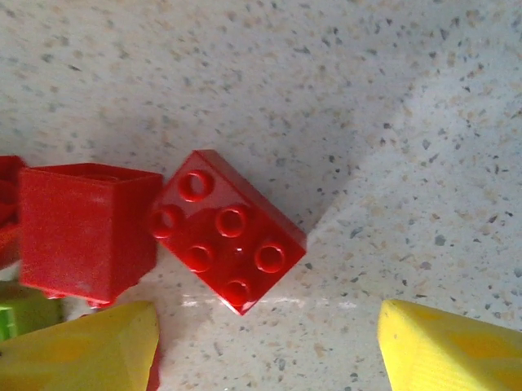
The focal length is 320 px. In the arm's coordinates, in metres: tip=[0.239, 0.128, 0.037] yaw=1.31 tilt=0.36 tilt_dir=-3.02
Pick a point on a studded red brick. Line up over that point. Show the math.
Studded red brick: at (228, 240)
Where the gripper would land: (271, 301)
Offset right in the picture ≈ -0.013 m
Offset up in the picture ≈ 0.020 m
Picture right, in the arm's axes = (cos(yaw), sin(yaw)) = (cos(1.31), sin(1.31)) = (0.258, 0.966)
Picture up, in the arm's axes = (-sin(yaw), cos(yaw)) = (-0.966, 0.258)
Move = offset right × picture right + offset up × picture up = -0.013 × (0.258, 0.966) + 0.020 × (-0.966, 0.258) = (-0.023, -0.007) m
New position = tip + move = (0.239, 0.128) + (-0.023, -0.007) = (0.216, 0.121) m
Distance to move = √((-0.023)² + (-0.007)²) = 0.024 m
Lined up before the move (within 0.02 m)? 0.024 ≥ 0.02, so no
